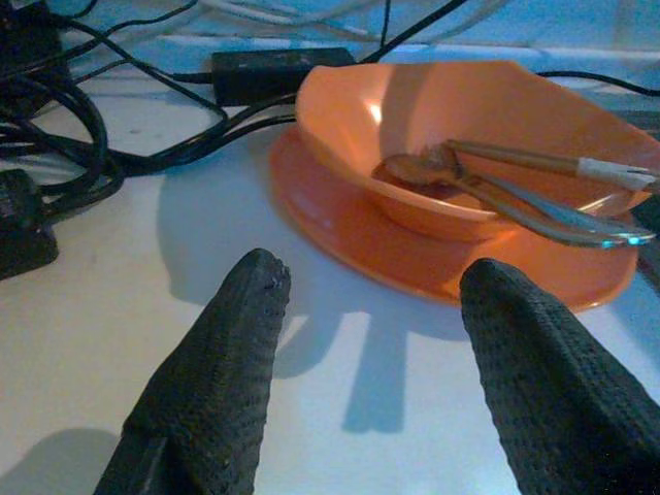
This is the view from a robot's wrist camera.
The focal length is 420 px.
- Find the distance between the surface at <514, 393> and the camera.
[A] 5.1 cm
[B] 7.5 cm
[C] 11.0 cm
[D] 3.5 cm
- B
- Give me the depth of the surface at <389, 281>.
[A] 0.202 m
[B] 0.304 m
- A
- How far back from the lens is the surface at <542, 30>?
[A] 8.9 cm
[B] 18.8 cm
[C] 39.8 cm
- C
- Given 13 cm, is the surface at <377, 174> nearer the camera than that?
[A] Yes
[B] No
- B
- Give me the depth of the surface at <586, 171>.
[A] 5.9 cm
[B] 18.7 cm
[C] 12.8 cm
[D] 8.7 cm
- B
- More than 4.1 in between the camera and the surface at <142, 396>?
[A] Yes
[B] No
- B
